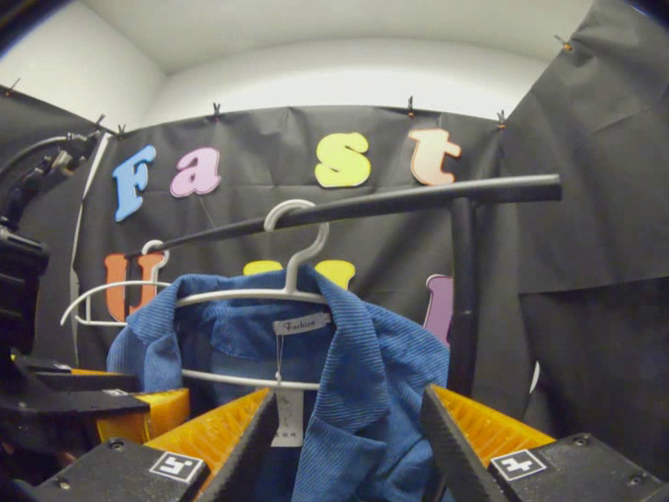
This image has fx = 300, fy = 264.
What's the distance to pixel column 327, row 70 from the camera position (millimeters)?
1742 mm
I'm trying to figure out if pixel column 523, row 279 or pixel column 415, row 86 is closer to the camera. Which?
pixel column 523, row 279
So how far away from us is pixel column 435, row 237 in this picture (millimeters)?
908 mm
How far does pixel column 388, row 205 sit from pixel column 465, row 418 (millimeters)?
177 mm
